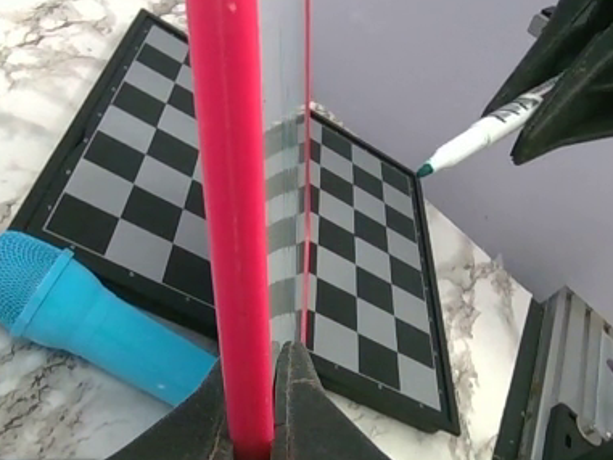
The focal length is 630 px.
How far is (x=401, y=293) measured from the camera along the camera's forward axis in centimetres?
50.7

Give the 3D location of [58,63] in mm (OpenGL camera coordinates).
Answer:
(-190, 127, -487)

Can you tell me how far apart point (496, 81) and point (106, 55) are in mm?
389

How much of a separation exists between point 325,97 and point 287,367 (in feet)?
2.159

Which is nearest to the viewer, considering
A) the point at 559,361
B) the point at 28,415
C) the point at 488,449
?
the point at 28,415

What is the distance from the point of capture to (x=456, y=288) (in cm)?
60.7

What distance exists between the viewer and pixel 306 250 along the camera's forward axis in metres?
0.468

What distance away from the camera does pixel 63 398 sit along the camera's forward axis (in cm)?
30.6

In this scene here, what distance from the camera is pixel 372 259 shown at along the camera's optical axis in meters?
0.515

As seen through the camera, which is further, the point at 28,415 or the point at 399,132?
the point at 399,132

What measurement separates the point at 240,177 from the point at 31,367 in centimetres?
28.3

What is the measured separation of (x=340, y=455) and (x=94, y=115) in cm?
40.3

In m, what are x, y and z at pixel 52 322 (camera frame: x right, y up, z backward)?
(-0.121, -0.044, -0.293)

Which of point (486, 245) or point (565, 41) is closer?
point (565, 41)

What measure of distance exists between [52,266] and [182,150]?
0.621 feet

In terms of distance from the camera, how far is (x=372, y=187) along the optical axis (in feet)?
1.972

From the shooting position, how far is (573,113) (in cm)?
24.7

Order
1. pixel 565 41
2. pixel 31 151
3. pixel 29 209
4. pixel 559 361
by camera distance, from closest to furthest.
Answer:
pixel 565 41, pixel 29 209, pixel 31 151, pixel 559 361

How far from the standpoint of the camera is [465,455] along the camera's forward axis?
0.451 meters

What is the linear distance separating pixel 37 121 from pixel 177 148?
0.096 meters

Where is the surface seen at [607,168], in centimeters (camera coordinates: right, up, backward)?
(30.9, 6.3, -65.8)

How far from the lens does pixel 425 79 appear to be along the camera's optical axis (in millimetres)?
700

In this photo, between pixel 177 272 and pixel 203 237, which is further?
pixel 203 237
